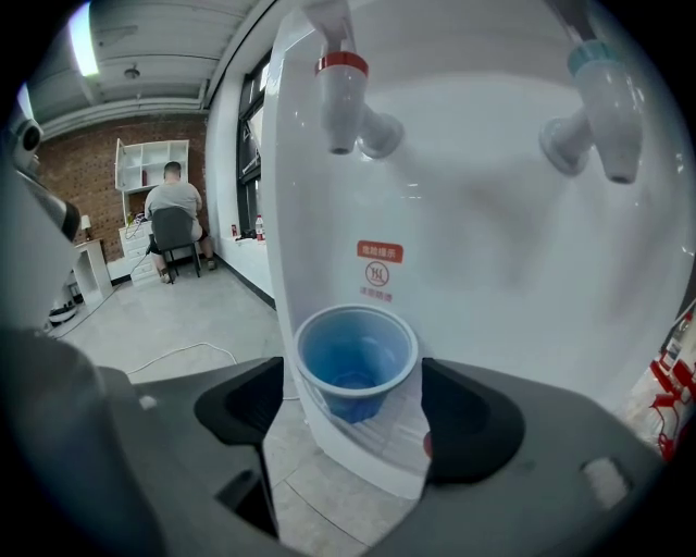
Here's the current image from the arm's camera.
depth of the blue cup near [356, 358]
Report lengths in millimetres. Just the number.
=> 118
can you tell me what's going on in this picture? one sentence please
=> a gripper is reaching toward a blue cup on the tray of a white water dispenser, while someone sits with their back to the camera in the background.
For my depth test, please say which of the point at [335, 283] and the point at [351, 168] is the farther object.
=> point at [335, 283]
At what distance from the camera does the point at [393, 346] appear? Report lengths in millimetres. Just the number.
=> 109
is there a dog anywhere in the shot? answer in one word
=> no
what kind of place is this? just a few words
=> a room with a brick wall
